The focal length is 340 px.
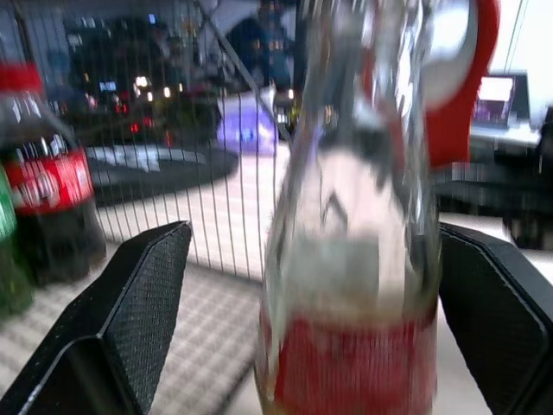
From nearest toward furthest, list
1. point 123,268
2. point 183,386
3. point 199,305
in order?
point 123,268, point 183,386, point 199,305

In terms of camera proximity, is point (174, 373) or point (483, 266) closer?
point (483, 266)

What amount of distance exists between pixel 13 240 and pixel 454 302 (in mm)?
243

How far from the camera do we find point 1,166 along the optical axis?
0.21 metres

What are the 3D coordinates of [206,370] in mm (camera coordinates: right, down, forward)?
(-40, 93, 191)

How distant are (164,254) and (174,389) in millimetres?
134

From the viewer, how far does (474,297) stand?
75mm

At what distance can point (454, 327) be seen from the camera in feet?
0.28

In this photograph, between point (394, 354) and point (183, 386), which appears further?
point (183, 386)

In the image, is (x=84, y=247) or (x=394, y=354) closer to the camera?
(x=394, y=354)

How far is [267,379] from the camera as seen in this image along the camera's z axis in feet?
0.29

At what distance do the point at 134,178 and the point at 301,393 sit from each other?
1.277 ft

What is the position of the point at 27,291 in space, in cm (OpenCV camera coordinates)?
(-16.7, 5.7, 22.5)

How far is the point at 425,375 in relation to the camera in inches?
3.14

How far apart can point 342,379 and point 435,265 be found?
3.4 cm

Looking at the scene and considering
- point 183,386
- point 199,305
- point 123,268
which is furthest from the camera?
point 199,305

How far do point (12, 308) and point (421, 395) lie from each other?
0.803 feet

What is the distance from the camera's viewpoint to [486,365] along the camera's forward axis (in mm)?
72

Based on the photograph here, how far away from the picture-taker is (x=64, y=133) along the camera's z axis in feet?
0.77

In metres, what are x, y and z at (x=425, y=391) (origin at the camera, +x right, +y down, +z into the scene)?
(0.035, 0.044, 0.081)

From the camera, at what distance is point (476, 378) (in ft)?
0.25

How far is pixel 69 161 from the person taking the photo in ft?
0.77

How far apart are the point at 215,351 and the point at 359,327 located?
15.4cm
